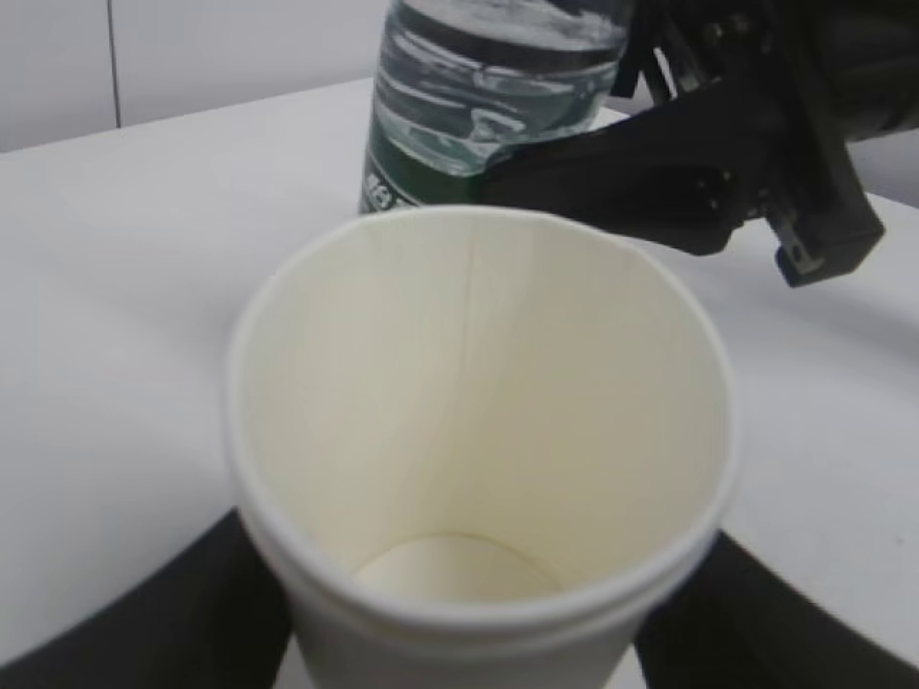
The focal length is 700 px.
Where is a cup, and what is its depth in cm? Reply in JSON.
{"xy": [483, 427], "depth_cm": 13.8}
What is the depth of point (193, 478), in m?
0.20
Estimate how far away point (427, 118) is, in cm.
17.7
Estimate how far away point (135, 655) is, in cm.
6.9
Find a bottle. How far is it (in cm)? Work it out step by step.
Position in the image: (483, 79)
Edge pixels: (374, 106), (598, 106)
Apparent span = 598 - 374 = 224 px
Actual span ≈ 5.8 cm
Depth = focal length * actual span / apparent span = 700 * 5.8 / 224 = 18.1 cm
